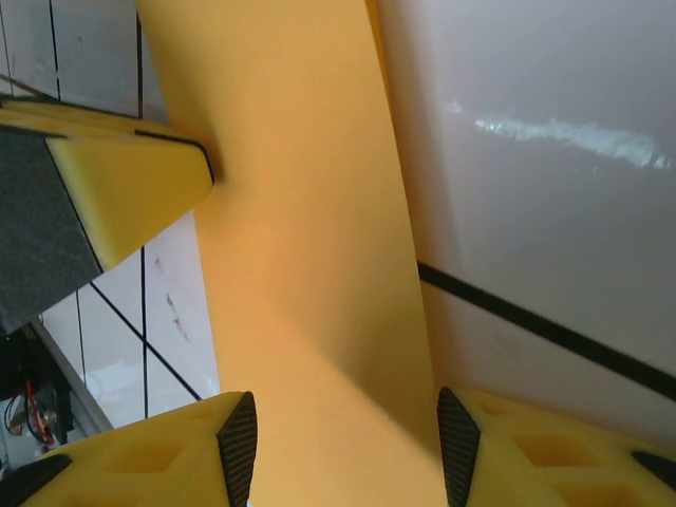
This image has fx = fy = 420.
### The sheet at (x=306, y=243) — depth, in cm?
about 11.4 centimetres

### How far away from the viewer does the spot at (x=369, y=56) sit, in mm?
about 89 millimetres

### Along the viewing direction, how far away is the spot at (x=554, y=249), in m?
about 0.074 metres

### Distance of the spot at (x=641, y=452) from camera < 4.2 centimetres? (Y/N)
N

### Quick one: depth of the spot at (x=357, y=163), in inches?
about 3.8 inches

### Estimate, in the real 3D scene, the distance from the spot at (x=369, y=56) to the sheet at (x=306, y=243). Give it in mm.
about 49 millimetres

